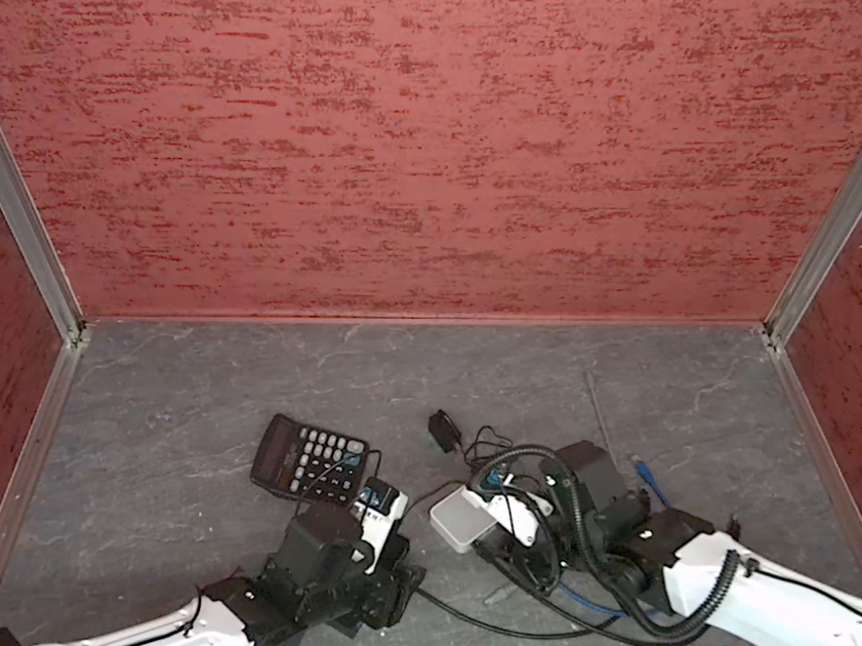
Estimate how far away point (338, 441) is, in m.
1.061
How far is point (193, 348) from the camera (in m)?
1.206
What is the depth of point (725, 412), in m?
1.135
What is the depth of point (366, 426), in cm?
111.2
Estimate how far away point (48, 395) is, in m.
1.207
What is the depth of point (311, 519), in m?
0.679
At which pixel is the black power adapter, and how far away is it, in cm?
(442, 428), 106.2 cm
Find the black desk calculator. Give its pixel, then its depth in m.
(295, 458), 1.037 m
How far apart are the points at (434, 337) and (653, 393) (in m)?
0.358
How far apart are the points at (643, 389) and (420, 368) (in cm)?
34.9
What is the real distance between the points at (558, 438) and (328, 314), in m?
0.447
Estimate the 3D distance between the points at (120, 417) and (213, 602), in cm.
57.2
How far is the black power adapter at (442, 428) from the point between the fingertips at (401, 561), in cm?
25.0
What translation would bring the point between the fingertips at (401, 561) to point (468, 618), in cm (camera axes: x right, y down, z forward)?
8.4, 8.1, 4.6
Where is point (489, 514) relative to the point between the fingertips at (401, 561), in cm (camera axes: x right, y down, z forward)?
9.2, -6.9, -8.7
